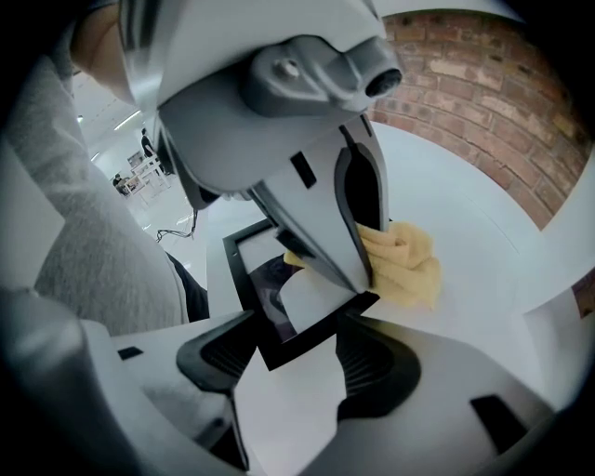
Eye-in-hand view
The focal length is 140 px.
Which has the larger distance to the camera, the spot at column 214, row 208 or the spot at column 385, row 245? spot at column 214, row 208
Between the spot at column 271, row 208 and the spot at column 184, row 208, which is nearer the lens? spot at column 271, row 208
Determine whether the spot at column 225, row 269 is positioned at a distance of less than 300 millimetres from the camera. Yes
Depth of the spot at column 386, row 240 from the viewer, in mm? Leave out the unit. 82
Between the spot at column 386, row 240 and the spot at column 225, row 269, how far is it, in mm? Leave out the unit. 164
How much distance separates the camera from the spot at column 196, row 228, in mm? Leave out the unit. 1341
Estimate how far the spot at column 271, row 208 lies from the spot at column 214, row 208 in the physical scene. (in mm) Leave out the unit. 235
